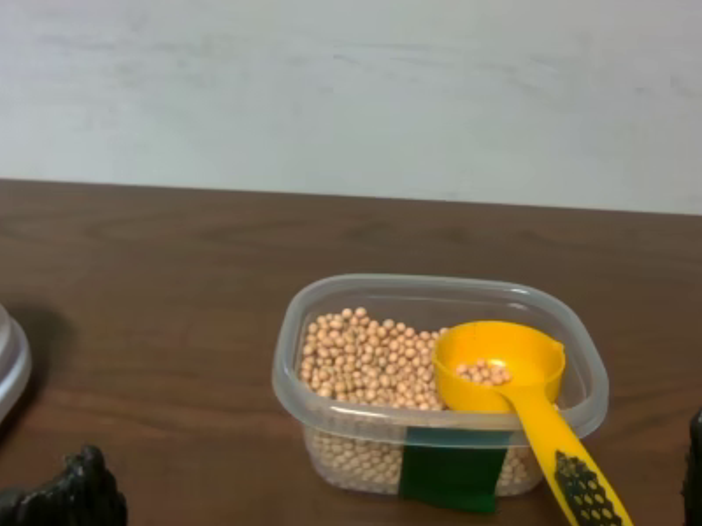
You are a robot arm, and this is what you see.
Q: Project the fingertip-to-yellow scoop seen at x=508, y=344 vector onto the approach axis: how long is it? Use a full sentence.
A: The gripper's remaining advance to be level with the yellow scoop seen at x=508, y=344 is 19.5 cm.
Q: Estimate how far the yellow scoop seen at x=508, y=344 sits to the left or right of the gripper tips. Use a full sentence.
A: To line the gripper up with the yellow scoop seen at x=508, y=344, it needs to move 6.5 cm to the right.
